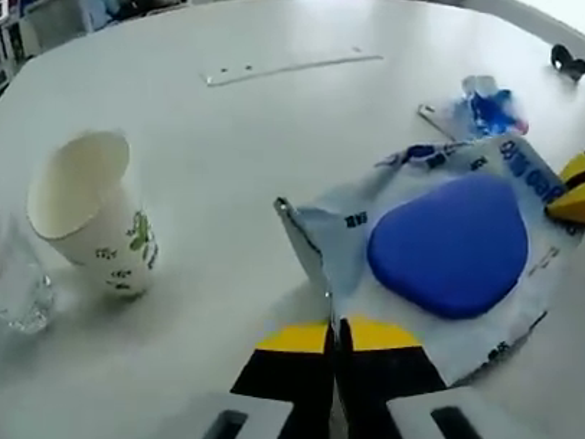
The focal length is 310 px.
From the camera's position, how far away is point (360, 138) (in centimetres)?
28.1

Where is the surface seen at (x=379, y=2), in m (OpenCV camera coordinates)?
(0.282, -0.744, 0.821)

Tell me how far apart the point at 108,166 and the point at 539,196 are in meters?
0.28

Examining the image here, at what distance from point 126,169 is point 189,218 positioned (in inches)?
3.30

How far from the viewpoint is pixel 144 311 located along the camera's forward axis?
168mm

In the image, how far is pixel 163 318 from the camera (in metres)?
0.17

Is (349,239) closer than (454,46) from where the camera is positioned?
Yes

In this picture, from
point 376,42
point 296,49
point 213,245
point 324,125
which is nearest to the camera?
point 213,245

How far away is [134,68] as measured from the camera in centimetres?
39.9

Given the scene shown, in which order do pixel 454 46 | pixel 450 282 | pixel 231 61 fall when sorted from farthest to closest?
1. pixel 454 46
2. pixel 231 61
3. pixel 450 282

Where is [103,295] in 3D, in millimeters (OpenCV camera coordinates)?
(-127, 53, 171)

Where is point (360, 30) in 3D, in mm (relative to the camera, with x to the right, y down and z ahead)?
(135, -392, 536)

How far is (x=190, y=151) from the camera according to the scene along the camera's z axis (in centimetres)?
26.3

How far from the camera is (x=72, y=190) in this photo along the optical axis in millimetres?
149

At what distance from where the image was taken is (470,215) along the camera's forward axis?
15.1 cm

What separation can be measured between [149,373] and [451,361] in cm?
15.7

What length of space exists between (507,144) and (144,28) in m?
0.76

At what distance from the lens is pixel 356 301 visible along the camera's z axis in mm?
130

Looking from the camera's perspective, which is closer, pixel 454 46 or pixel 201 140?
pixel 201 140

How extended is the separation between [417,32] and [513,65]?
261mm

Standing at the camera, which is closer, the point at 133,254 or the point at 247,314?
the point at 133,254

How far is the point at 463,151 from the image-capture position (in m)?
0.18

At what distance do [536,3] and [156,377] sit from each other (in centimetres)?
263.5
